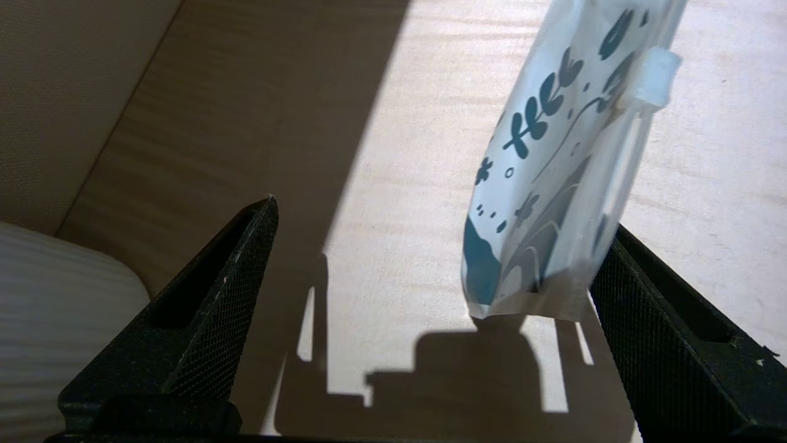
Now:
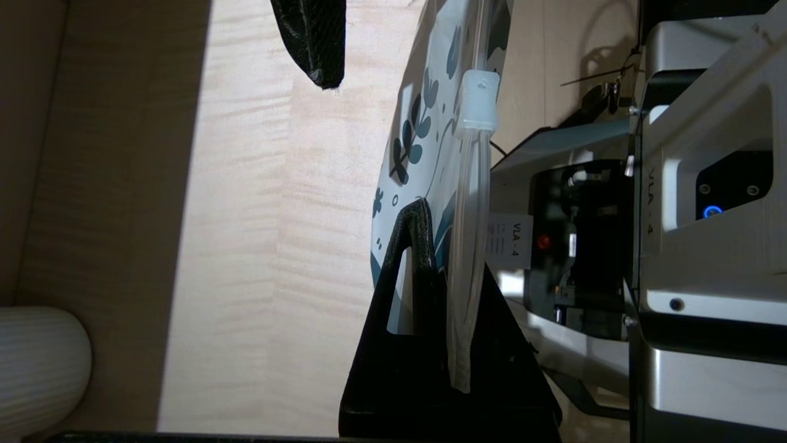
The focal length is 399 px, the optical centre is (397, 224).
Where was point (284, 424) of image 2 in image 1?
out of view
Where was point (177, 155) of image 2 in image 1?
[360, 79]
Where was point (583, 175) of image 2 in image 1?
hidden
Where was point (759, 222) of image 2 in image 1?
out of view
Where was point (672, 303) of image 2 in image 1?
out of view
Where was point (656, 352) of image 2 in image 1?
out of view
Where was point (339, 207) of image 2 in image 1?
[634, 198]
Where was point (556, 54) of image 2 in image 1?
hidden
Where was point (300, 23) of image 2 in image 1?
moved
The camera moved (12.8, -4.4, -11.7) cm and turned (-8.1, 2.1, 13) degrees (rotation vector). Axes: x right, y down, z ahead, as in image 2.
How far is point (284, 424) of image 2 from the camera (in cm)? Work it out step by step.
Same point in image 1: out of view, so can't triangulate
Estimated depth ≈ 26.7 cm
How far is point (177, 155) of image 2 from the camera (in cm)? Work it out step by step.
Same point in image 1: (360, 79)
Lens distortion: small
Corrected for the turn = (360, 79) rotated by (8.1, -2.1, -13) degrees = (302, 26)
Disparity in y = 26 − 155 = -129 px
Pixels from centre = 26 − 224 = -198 px
Depth = (focal length × move down − pixels from centre × move ahead) ÷ disparity = (399 × (-4.4) − (-198) × (-11.7)) ÷ (-129) = (-1755.6 − 2316.6) ÷ (-129) = -4072.2 ÷ (-129) = 31.6 cm
